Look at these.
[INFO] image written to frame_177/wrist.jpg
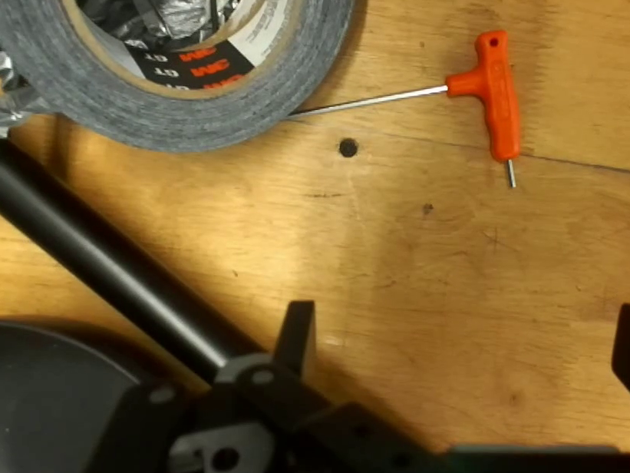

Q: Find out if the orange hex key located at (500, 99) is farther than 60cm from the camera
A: no
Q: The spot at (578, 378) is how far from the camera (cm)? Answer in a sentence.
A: From the viewpoint of this photo, the spot at (578, 378) is 27.2cm away.
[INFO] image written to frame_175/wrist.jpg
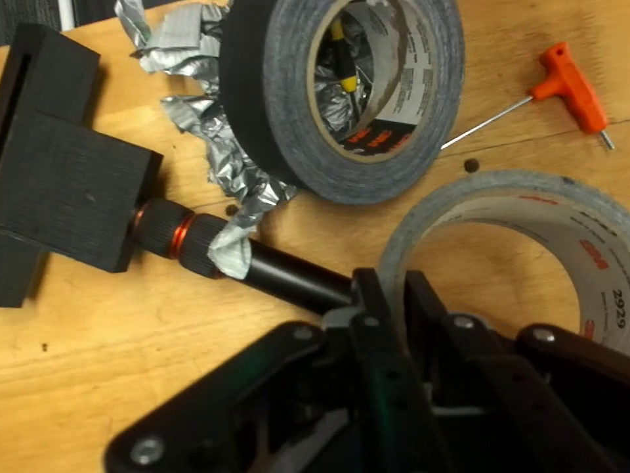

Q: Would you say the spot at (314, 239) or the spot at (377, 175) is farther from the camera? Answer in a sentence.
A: Ranking the spot at (314, 239) and the spot at (377, 175) by depth, the farther comes out as the spot at (314, 239).
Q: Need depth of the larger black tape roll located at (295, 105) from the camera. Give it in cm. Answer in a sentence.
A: The estimated depth of the larger black tape roll located at (295, 105) from the camera is 21.5cm.
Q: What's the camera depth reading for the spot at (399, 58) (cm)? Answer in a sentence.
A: The depth of the spot at (399, 58) is 27.2cm.
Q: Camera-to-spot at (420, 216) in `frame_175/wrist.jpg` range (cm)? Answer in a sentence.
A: The image puts the spot at (420, 216) in `frame_175/wrist.jpg` at a depth of 16.7cm.
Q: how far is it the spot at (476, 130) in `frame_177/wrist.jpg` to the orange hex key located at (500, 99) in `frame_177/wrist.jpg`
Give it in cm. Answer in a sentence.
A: From the spot at (476, 130) in `frame_177/wrist.jpg` to the orange hex key located at (500, 99) in `frame_177/wrist.jpg` it is 2.0cm.
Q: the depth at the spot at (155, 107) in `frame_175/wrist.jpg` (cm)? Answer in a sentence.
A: Measured from the camera, the spot at (155, 107) in `frame_175/wrist.jpg` is 33.3cm away.
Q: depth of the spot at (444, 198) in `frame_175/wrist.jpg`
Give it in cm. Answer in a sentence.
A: The image puts the spot at (444, 198) in `frame_175/wrist.jpg` at a depth of 16.8cm.
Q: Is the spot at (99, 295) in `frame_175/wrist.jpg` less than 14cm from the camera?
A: no
